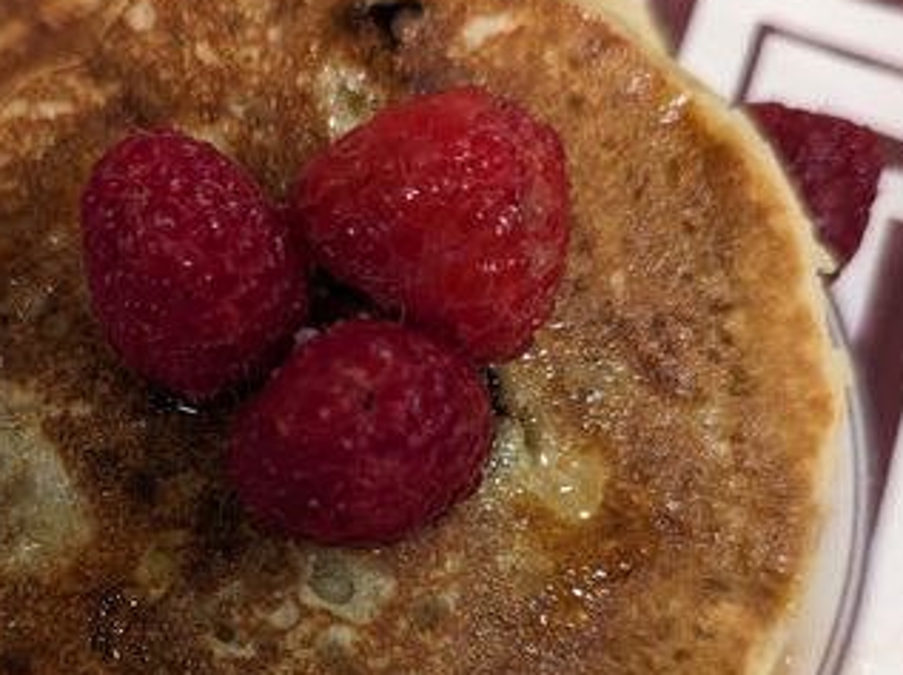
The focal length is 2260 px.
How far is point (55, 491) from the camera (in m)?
0.23
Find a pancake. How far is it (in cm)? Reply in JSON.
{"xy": [226, 656], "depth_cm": 22.6}
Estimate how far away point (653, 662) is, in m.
0.23
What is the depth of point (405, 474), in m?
0.21
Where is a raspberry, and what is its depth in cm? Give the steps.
Location: (189, 263)
Edges: (129, 135), (240, 383)
Size in the image = sqrt((240 - 129)^2 + (383 - 135)^2) = 272 px
True size: about 2.6 cm
Distance = focal length * true size / size in the image = 2260 * 2.6 / 272 = 21.6 cm
